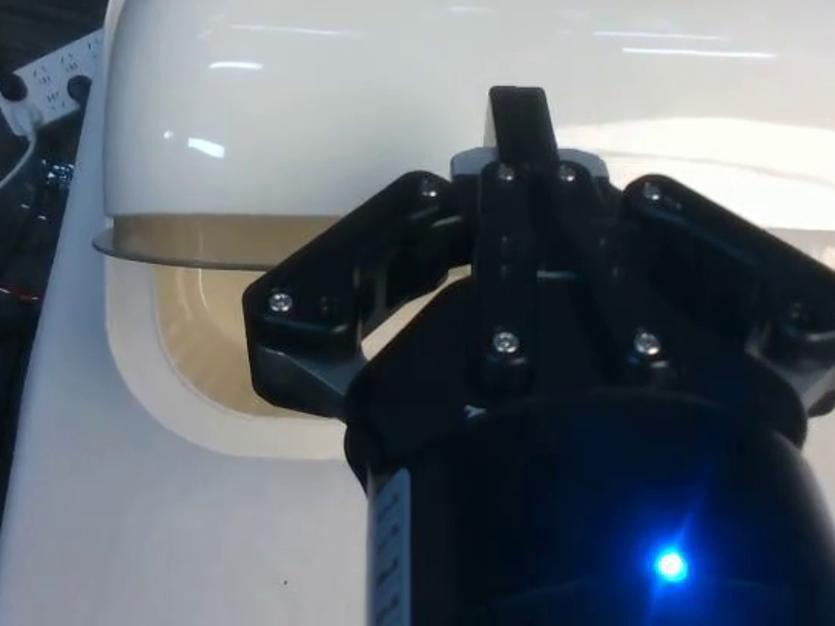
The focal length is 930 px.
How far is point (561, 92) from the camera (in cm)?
31.8
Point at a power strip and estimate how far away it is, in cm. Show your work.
Position in the image: (46, 77)
Edges: (43, 56), (71, 113)
Span in the image = √((71 - 43)² + (113 - 56)²) = 64 px
Physical span ≈ 8.6 cm
Depth = focal length × physical span / span in the image = 930 × 8.6 / 64 = 125.0 cm
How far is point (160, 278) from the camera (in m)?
0.441
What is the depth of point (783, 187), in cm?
31.9
